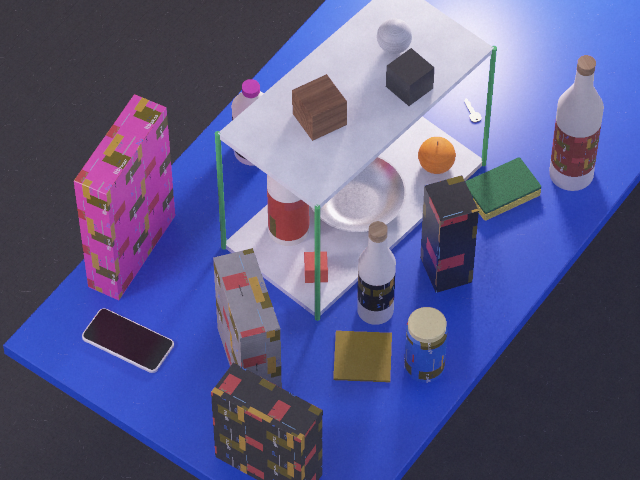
Would you mind estimating how wide the ball is, in m? Just the number.
0.05
Say the depth of the box at pixel (449,233). In m, please. Just the number.
4.04
